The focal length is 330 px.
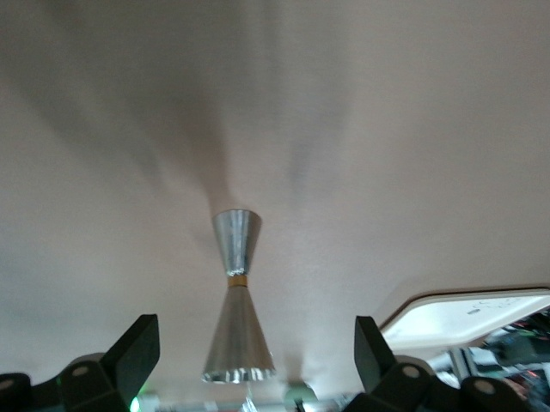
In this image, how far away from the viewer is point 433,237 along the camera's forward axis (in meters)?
0.31

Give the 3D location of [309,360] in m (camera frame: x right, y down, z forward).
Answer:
(0.079, 0.375, 0.822)

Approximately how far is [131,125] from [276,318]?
38.6 centimetres

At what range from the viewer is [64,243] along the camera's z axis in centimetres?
27.8

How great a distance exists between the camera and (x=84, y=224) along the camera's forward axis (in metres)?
0.26

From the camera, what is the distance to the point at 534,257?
37.0 centimetres

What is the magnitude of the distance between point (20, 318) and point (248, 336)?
38.2 centimetres

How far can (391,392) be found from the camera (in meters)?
0.09

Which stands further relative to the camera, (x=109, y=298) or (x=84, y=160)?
(x=109, y=298)

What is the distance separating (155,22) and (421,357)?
0.98m

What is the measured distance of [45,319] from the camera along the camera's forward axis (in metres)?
0.43

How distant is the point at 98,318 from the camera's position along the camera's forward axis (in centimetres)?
44.6

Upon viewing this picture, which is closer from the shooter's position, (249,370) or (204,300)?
(249,370)

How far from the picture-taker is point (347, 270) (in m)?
0.37

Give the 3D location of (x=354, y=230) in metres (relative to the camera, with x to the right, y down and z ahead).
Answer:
(0.067, 0.018, 0.293)

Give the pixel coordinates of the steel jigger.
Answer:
(236,296)

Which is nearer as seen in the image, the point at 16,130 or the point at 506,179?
the point at 16,130

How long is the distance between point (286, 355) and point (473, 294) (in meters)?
0.43
